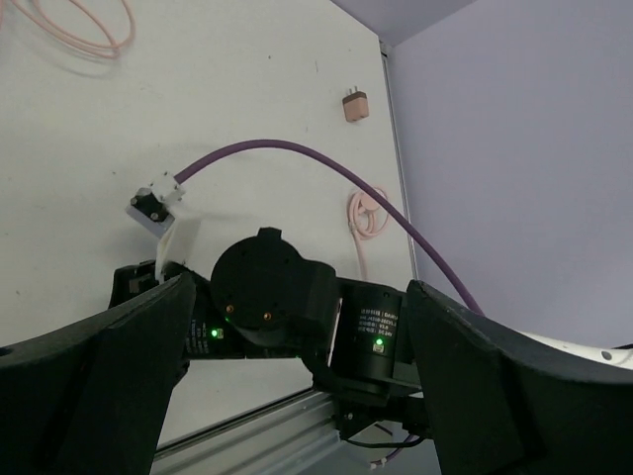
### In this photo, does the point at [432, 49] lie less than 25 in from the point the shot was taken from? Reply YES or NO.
NO

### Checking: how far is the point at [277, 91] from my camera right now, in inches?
23.6 in

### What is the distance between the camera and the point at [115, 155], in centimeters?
40.1 cm

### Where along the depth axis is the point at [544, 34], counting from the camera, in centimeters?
72.8 cm

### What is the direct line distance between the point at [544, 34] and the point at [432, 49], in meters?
0.231 m

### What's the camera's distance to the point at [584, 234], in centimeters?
68.5 cm

